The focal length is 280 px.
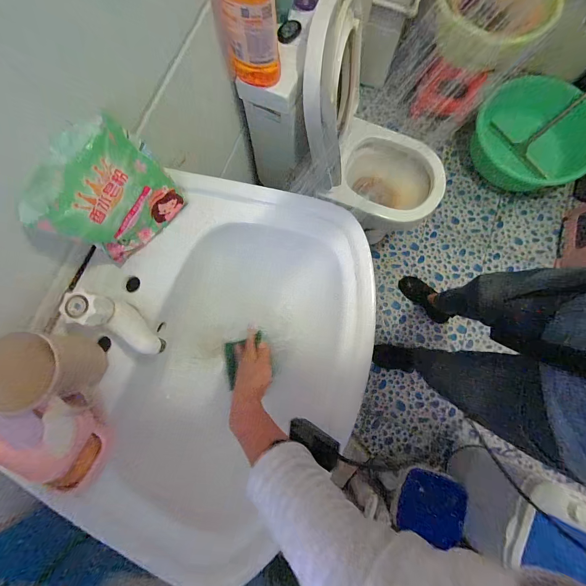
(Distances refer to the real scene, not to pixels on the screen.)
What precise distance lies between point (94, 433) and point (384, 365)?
1142 millimetres

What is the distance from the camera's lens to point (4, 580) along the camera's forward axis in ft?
1.280

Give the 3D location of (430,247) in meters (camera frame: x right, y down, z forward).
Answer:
(0.692, -0.227, 1.401)

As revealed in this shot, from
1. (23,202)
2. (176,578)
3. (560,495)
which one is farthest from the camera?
(560,495)

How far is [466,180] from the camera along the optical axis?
1.489m

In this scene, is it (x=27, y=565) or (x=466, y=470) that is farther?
(x=466, y=470)

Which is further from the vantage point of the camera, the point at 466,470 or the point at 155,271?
the point at 466,470

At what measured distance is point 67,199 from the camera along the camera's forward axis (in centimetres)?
32.3

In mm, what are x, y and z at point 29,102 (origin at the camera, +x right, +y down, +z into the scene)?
(-481, -348, 510)

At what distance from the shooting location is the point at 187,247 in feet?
1.549

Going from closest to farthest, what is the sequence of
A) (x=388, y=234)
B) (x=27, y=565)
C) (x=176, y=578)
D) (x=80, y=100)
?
(x=176, y=578) < (x=27, y=565) < (x=80, y=100) < (x=388, y=234)

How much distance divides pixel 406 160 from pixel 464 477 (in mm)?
1260

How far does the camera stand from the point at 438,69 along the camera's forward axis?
145.7cm

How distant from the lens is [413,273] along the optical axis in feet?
4.474

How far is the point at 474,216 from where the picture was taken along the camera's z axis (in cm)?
144.1

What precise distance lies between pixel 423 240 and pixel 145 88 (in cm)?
128.3

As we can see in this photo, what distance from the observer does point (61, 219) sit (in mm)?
321

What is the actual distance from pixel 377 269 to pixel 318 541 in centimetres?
124.5

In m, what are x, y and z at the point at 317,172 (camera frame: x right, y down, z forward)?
(0.079, -0.388, 0.901)

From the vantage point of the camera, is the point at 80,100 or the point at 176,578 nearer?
the point at 176,578

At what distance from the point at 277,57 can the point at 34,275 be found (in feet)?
1.982

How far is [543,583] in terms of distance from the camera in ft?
0.525

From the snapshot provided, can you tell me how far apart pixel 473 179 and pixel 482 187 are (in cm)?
6.3
